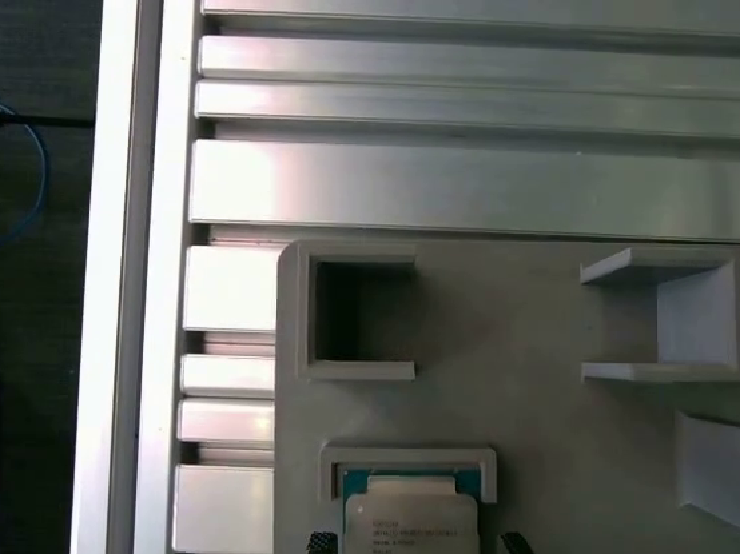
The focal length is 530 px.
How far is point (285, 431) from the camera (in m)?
0.18
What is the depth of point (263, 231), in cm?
19.6
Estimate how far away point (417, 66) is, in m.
0.20
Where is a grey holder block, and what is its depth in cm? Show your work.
Location: (697, 286)
Edges: (662, 247), (664, 382)
Apparent span = sqrt((664 - 662)^2 + (382 - 247)^2) = 135 px
Actual span: about 3.8 cm
Distance = focal length * actual span / apparent span = 530 * 3.8 / 135 = 14.9 cm
